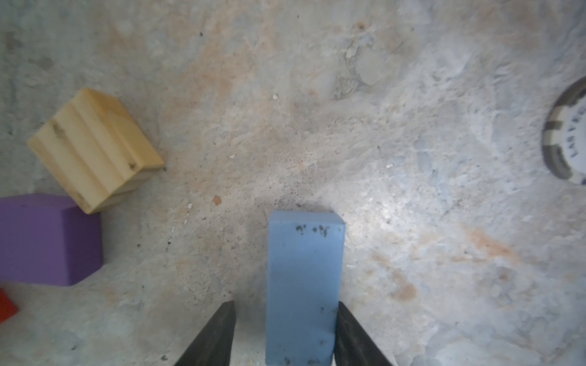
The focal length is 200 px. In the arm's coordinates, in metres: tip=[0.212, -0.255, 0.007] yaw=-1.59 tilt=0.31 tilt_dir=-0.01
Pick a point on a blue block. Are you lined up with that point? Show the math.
Blue block: pixel (306, 235)
Where the gripper would land: (280, 313)
Offset right in the picture ≈ 0.010 m
Offset up in the picture ≈ 0.038 m
Picture right, in the arm's axes = (cos(yaw), sin(yaw)) = (cos(-1.59), sin(-1.59)) = (-0.019, -1.000)
Picture up, in the arm's axes = (-sin(yaw), cos(yaw)) = (1.000, -0.019)
Move = offset right · picture right + offset up · picture up = 0.010 · (-0.019, -1.000) + 0.038 · (1.000, -0.019) = (0.038, -0.011) m
Target = tip + move = (0.212, -0.255) + (0.038, -0.011) = (0.250, -0.266) m
Distance to move = √(0.038² + (-0.011)²) = 0.040 m
Lined up (within 0.02 m)? 0.040 ≥ 0.02, so no
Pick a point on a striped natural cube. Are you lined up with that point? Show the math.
Striped natural cube: pixel (92, 146)
Where the gripper would land: (280, 313)
Offset right in the picture ≈ -0.065 m
Offset up in the picture ≈ 0.070 m
Picture right, in the arm's axes = (cos(yaw), sin(yaw)) = (cos(-1.59), sin(-1.59)) = (-0.019, -1.000)
Picture up, in the arm's axes = (-sin(yaw), cos(yaw)) = (1.000, -0.019)
Move = offset right · picture right + offset up · picture up = -0.065 · (-0.019, -1.000) + 0.070 · (1.000, -0.019) = (0.071, 0.064) m
Target = tip + move = (0.212, -0.255) + (0.071, 0.064) = (0.283, -0.191) m
Distance to move = √(0.071² + 0.064²) = 0.096 m
Lined up (within 0.02 m)? 0.096 ≥ 0.02, so no
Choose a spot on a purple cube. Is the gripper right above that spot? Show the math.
Purple cube: pixel (49, 235)
Where the gripper would land: (280, 313)
Offset right in the picture ≈ -0.086 m
Offset up in the picture ≈ 0.039 m
Picture right, in the arm's axes = (cos(yaw), sin(yaw)) = (cos(-1.59), sin(-1.59)) = (-0.019, -1.000)
Picture up, in the arm's axes = (-sin(yaw), cos(yaw)) = (1.000, -0.019)
Move = offset right · picture right + offset up · picture up = -0.086 · (-0.019, -1.000) + 0.039 · (1.000, -0.019) = (0.041, 0.085) m
Target = tip + move = (0.212, -0.255) + (0.041, 0.085) = (0.253, -0.170) m
Distance to move = √(0.041² + 0.085²) = 0.094 m
Lined up (within 0.02 m)? 0.094 ≥ 0.02, so no
